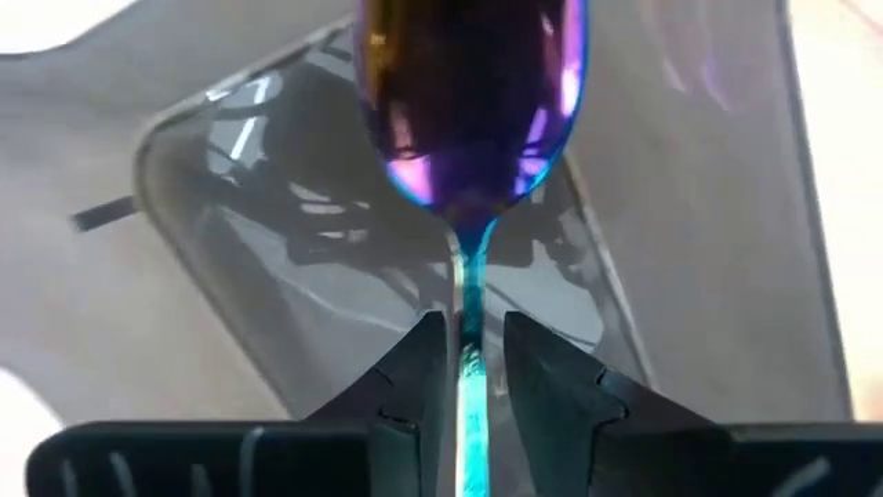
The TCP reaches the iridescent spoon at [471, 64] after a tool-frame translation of 4 mm left, 59 mm up and 2 mm forward.
